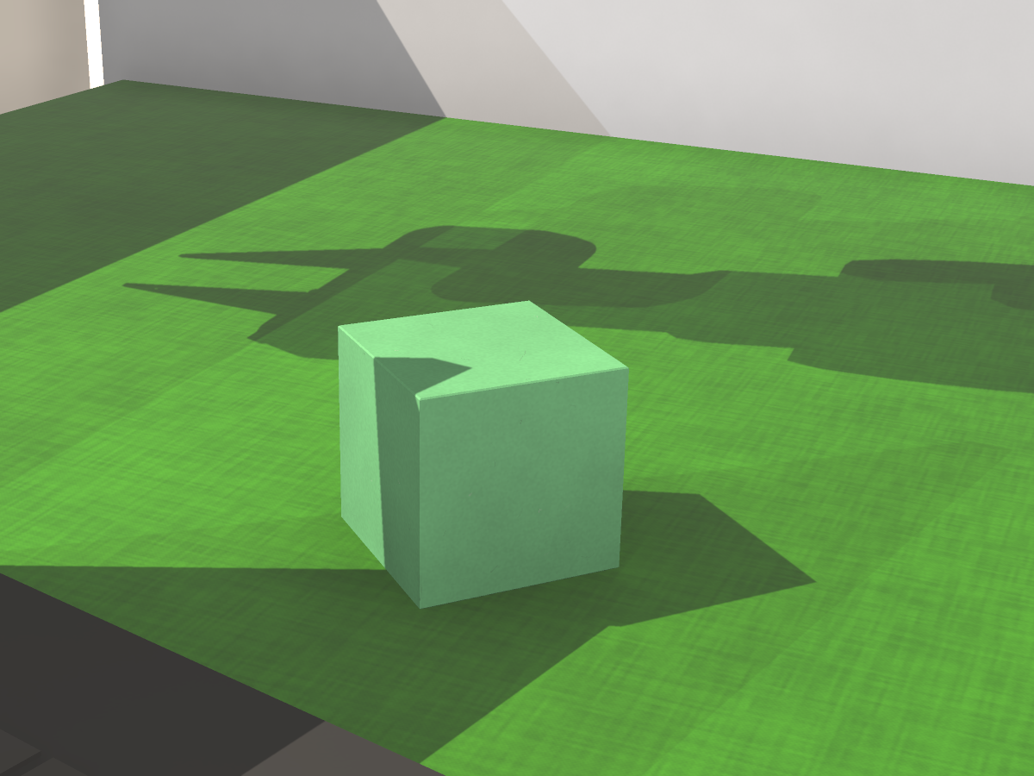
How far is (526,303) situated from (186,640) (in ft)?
0.360

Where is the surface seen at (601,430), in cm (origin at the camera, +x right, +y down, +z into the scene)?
(1.7, 0.9, 34.4)

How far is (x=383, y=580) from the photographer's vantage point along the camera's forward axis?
35.1 cm

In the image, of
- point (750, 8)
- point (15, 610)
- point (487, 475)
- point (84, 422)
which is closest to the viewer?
point (15, 610)

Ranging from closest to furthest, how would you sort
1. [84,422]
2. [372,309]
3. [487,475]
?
[487,475] → [84,422] → [372,309]

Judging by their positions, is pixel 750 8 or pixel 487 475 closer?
pixel 487 475

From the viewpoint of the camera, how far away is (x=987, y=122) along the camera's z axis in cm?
68.0

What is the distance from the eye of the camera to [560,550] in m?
0.350

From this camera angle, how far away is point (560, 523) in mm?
348

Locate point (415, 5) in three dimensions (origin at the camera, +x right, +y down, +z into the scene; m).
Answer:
(-0.047, -0.177, 0.765)

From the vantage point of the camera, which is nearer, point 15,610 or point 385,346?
point 15,610

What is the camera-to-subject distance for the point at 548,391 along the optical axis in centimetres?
33.5

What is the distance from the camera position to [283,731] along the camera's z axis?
0.906 feet

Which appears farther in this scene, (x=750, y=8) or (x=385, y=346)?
(x=750, y=8)

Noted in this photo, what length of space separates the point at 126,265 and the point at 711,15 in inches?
11.50

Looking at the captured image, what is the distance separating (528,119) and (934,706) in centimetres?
49.2

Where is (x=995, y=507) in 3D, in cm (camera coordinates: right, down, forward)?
(11.4, 2.8, 39.2)

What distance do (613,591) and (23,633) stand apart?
12.0 centimetres

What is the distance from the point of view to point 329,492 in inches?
15.41

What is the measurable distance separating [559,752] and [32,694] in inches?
3.63

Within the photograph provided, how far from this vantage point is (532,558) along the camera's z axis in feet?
1.141

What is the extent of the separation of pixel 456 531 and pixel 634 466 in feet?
0.276

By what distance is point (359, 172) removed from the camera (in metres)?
0.676
